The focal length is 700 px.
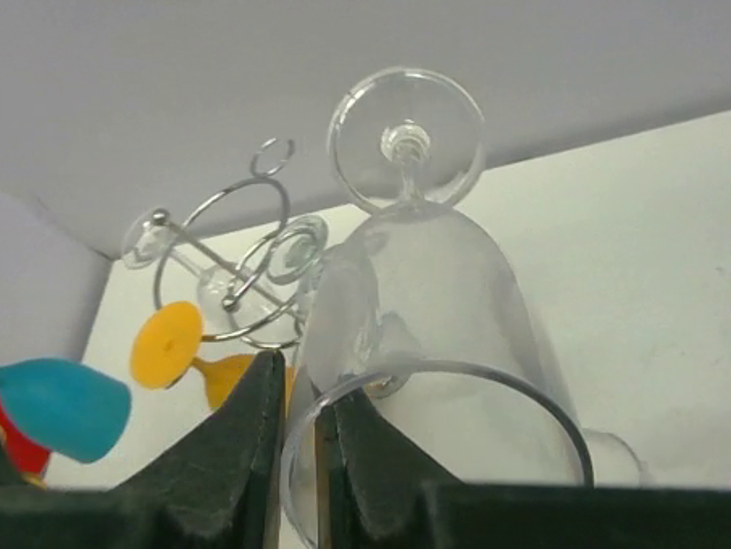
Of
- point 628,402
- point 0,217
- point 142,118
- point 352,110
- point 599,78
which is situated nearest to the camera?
point 352,110

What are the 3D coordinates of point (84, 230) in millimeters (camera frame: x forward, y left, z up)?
(1030, 425, 67)

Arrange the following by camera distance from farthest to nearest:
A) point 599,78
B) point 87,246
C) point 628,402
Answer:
point 87,246 → point 599,78 → point 628,402

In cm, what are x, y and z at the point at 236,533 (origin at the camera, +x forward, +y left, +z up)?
(6.3, 1.2, -2.4)

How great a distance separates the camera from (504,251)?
72.7cm

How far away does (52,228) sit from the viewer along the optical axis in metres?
1.021

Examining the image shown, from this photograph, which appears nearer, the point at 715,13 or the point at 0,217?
the point at 715,13

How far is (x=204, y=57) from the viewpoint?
0.693 metres

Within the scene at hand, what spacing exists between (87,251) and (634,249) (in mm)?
798

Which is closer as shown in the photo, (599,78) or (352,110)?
(352,110)

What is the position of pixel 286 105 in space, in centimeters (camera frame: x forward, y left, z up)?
(74.7, 8.6, 18.1)

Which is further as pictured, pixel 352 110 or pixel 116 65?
pixel 116 65

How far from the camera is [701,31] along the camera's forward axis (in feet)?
2.017

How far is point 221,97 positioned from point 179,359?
0.336 meters

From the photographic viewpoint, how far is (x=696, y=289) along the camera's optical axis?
1.994ft

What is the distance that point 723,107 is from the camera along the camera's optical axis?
684 mm

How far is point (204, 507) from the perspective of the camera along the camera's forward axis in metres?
0.069

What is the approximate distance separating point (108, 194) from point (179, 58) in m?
0.310

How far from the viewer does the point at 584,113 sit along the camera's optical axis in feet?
2.346

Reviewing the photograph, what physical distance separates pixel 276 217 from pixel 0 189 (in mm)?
399

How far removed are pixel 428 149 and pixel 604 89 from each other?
1.444ft

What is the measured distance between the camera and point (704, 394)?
563mm

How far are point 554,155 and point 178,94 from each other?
1.334 feet
